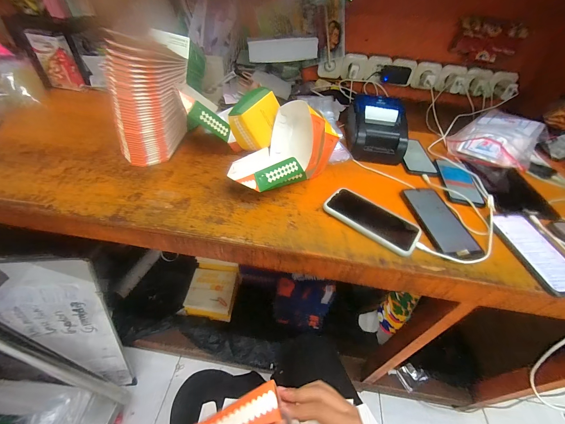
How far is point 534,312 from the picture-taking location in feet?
1.407

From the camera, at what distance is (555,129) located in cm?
73.0

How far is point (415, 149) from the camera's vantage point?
0.652 metres

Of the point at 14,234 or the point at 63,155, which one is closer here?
the point at 63,155

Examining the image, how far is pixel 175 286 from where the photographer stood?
3.681ft

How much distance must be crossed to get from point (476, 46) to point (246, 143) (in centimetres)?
89.0

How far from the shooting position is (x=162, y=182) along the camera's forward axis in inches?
20.04

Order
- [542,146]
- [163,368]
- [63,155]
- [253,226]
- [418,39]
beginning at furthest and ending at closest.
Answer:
[163,368]
[418,39]
[542,146]
[63,155]
[253,226]

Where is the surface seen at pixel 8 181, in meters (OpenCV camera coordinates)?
(-0.524, -0.058, 0.478)

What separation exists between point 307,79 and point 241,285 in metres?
0.870

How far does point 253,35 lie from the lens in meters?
0.901

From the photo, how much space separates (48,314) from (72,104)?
24.89 inches

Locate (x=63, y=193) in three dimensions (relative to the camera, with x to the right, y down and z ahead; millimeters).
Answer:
(-409, -34, 467)

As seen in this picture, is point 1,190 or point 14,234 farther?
point 14,234

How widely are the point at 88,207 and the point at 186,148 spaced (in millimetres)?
244

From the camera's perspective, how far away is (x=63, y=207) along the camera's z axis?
442mm

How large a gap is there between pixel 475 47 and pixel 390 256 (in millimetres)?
898

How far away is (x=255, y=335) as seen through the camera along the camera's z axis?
985 millimetres

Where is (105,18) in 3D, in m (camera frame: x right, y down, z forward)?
(-0.604, -0.660, 0.851)

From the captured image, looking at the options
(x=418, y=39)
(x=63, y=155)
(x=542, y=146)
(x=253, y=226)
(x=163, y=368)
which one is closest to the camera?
(x=253, y=226)

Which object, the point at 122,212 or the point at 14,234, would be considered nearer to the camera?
the point at 122,212

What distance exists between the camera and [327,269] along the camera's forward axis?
43.0 centimetres

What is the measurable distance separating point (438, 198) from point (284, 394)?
0.473 metres
